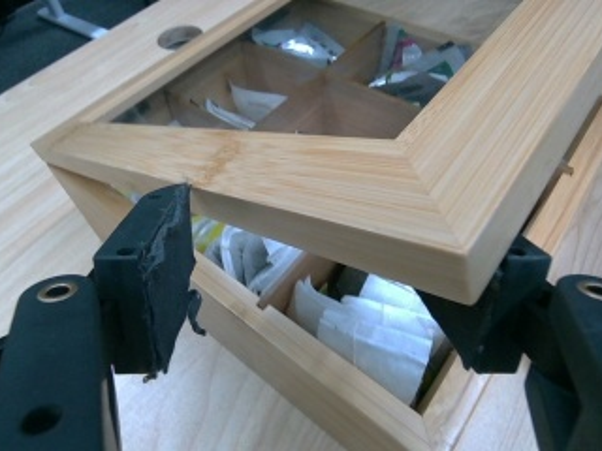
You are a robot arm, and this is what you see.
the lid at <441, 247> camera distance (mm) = 71
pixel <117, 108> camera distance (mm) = 232
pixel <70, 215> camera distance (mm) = 285
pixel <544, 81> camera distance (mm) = 98
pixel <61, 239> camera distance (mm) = 272
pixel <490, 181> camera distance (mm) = 80
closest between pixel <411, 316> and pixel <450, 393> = pixel <450, 393>
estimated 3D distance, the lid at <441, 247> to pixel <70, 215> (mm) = 287
